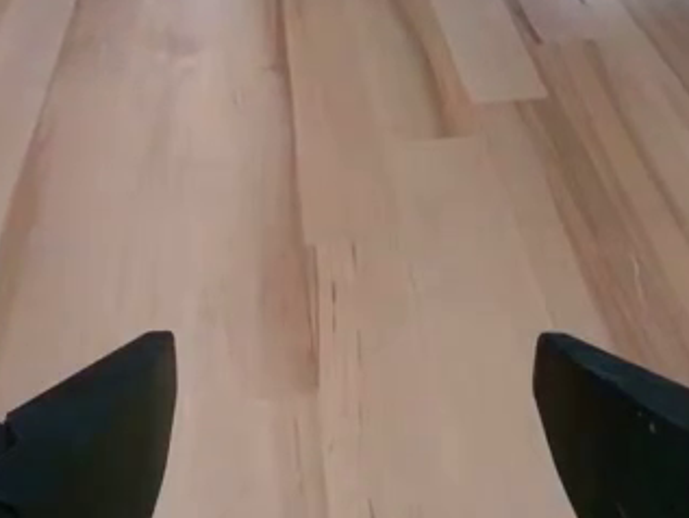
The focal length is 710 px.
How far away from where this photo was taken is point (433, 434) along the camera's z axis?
24.9 cm

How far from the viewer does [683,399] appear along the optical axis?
8.4cm

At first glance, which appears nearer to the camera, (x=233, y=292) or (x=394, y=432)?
(x=394, y=432)

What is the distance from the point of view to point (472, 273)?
29.6 cm

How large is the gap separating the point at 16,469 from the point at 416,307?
23.0 cm

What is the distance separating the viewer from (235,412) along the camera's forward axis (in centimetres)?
25.4

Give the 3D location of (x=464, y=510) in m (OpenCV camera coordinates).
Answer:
(0.038, 0.080, 0.232)

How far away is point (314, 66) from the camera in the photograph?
0.398 metres

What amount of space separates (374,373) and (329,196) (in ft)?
0.315

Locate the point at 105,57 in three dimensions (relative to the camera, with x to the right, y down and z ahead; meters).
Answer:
(-0.143, -0.120, 0.407)

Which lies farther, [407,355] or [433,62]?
[433,62]

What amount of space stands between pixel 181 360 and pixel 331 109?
6.47 inches

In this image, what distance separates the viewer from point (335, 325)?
28.0 cm

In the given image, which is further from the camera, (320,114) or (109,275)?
(320,114)

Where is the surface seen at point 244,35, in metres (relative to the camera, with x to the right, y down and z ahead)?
(-0.061, -0.135, 0.420)

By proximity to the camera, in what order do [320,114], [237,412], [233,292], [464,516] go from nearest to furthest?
1. [464,516]
2. [237,412]
3. [233,292]
4. [320,114]

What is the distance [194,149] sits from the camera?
1.152 feet

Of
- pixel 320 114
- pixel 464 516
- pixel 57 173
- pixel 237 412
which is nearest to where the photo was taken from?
pixel 464 516

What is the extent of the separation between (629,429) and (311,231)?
235 millimetres

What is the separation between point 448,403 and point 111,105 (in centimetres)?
24.4

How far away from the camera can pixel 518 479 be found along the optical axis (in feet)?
0.783

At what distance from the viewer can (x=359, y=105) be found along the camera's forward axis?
372 millimetres

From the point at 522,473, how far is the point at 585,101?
21.3 cm
